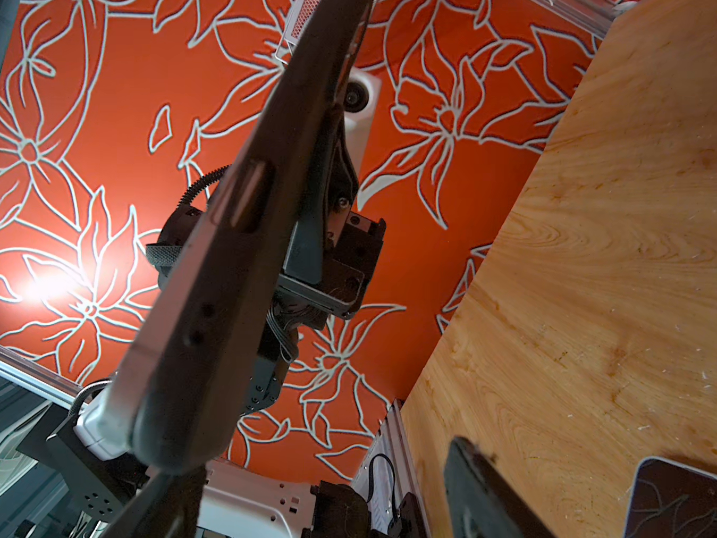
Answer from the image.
Input: What do the fingertips have to move, sideways, up/down and forward/back, to reach the phone? A rough figure will do. Spell it out.
Output: twenty-two centimetres to the right, thirteen centimetres down, five centimetres forward
